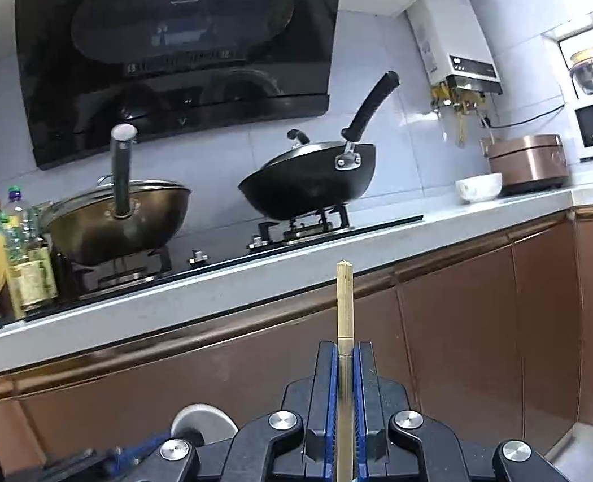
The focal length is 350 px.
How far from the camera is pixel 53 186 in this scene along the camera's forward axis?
82.3 cm

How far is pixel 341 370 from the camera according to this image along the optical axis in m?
0.106

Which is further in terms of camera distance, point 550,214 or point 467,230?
point 550,214

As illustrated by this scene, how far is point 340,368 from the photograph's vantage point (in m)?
0.107

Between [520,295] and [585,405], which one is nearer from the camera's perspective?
[520,295]

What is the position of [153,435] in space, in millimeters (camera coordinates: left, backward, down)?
(191, -368, 241)

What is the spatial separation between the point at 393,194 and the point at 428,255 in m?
0.701

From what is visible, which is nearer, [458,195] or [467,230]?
[467,230]

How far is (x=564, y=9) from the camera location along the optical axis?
2.907 feet

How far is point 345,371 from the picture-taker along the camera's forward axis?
106 mm

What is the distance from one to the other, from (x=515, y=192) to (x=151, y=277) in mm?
1220

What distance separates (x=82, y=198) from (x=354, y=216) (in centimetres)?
83.3

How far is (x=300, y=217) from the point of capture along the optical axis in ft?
2.628

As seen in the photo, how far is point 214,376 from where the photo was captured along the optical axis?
40.1 cm

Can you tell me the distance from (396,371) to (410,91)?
1.130 meters

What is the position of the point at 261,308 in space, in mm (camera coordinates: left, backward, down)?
(45, -425, 82)

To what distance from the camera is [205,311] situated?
0.397 metres

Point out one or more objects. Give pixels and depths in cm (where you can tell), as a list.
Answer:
- black wok [314, 181]: 67.5 cm
- white spoon [201, 422]: 18.1 cm
- white bowl [479, 186]: 107.4 cm
- rice cooker [527, 161]: 103.8 cm
- brass wok [122, 217]: 53.4 cm
- single wooden chopstick [343, 302]
